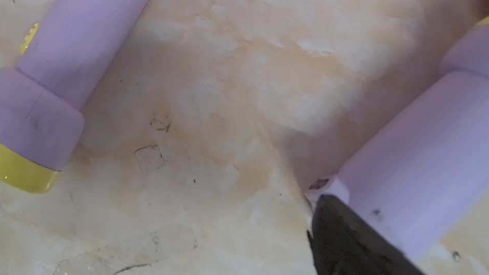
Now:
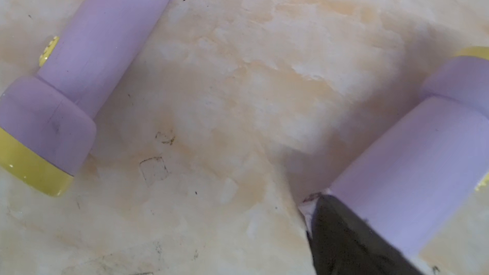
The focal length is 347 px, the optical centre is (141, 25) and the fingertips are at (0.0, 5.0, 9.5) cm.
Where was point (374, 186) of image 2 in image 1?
[387, 173]
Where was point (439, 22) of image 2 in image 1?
out of view
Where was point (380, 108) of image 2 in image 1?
[396, 84]
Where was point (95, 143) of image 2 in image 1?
[83, 135]
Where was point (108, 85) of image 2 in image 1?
[95, 74]
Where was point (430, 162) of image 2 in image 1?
[451, 146]
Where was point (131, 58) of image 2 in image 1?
[118, 43]
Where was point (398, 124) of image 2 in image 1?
[415, 103]
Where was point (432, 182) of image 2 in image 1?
[453, 167]
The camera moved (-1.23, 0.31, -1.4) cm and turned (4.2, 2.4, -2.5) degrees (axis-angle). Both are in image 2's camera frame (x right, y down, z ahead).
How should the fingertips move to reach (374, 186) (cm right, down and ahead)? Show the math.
Match in image 1: (387, 173)
Lens distortion: small
Corrected for the turn = (387, 173) rotated by (-4.2, -2.4, 2.5) degrees = (367, 210)
Parallax in y = 210 − 186 = 24 px
Pixels from centre = 210 − 25 = 185 px
Depth = (focal length × move down − pixels from centre × move ahead) / parallax = (347 × 0.31 − 185 × (-1.4)) / 24 = (107.57 − (-259)) / 24 = 366.57 / 24 = 15.3 cm
Right of the camera ≈ 10.3 cm
Down from the camera ≈ 6.7 cm
From the fingertips = (right, down, depth) − fingertips = (10.3, 6.7, 15.3) − (0.0, 5.0, 9.5) = (10.3, 1.7, 5.8) cm
Between the fingers? no
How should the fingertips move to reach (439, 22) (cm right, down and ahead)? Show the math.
Match in image 1: out of view, so can't triangulate
Depth ≈ 20.6 cm
Right of the camera = (x − centre x) × depth / focal length = (439 − 141) × 20.6 / 347 = 17.7 cm
Down from the camera = (y − centre y) × depth / focal length = (22 − 25) × 20.6 / 347 = -0.2 cm
From the fingertips = (right, down, depth) − fingertips = (17.7, -0.2, 20.6) − (0.0, 5.0, 9.5) = (17.7, -5.2, 11.1) cm
Between the fingers? no
